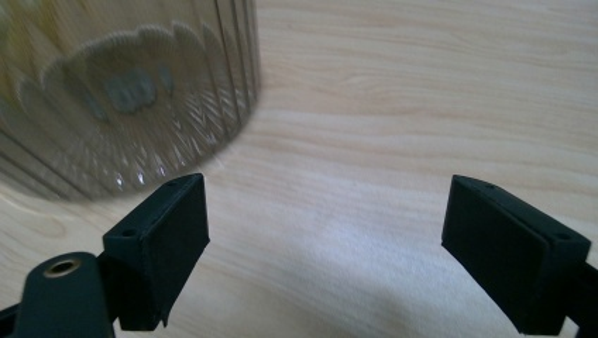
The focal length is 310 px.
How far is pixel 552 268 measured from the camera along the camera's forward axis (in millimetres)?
61

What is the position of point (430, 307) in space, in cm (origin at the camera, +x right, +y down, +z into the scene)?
(5.2, 5.5, 12.0)

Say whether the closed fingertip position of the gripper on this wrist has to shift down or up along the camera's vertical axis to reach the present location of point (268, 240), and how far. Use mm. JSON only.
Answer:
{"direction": "down", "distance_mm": 26}

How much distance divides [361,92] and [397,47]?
59 millimetres

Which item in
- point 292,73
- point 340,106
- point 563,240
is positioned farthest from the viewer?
point 292,73

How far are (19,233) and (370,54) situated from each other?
23.0 centimetres

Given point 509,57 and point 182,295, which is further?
point 509,57

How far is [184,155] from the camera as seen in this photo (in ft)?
0.546

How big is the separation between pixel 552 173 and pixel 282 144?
0.458 ft

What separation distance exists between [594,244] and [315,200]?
123 millimetres

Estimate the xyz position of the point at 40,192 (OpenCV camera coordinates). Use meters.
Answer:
(-0.134, 0.012, 0.158)

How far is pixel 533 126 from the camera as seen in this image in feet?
0.570

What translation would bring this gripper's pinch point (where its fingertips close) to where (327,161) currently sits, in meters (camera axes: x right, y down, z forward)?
(0.007, -0.011, 0.052)

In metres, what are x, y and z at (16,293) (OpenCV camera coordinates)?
(-0.107, 0.047, 0.116)

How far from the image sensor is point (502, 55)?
0.214m

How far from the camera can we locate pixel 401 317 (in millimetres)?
118

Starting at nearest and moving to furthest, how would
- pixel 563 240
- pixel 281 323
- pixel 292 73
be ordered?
pixel 563 240 → pixel 281 323 → pixel 292 73

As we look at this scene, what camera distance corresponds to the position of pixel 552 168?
0.156 metres

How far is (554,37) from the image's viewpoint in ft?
0.735

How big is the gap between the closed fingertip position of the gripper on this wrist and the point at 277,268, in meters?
0.044

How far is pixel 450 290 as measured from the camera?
123 millimetres

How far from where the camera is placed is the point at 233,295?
12.5 cm

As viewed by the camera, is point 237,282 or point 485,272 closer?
point 485,272

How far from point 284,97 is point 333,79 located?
0.037m

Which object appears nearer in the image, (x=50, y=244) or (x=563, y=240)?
(x=563, y=240)

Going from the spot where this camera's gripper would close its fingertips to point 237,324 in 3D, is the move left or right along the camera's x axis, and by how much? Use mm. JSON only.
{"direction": "left", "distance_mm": 32}

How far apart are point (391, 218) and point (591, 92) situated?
0.161 metres
